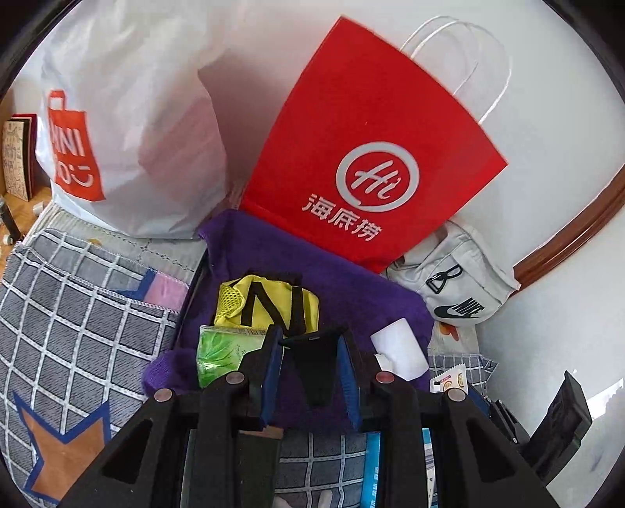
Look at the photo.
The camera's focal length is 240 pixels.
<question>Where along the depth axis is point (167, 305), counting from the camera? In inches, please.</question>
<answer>8.3 in.</answer>
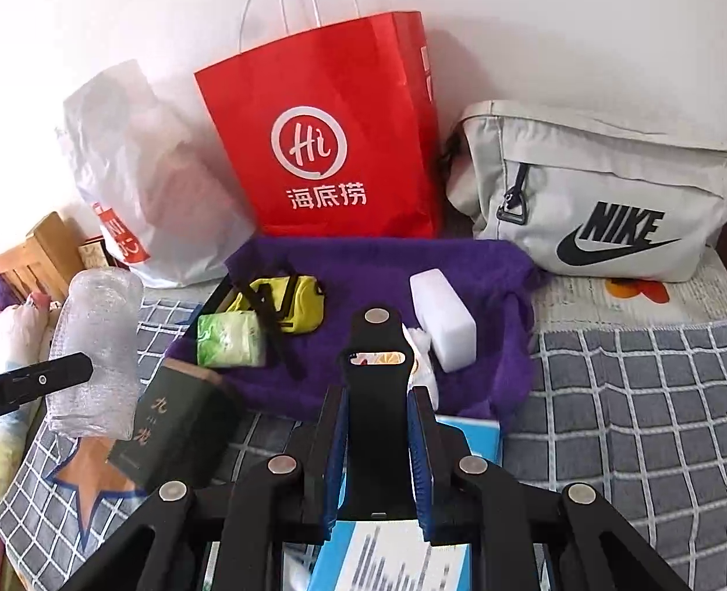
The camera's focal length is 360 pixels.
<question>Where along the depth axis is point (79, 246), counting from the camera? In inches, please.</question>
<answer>29.6 in.</answer>
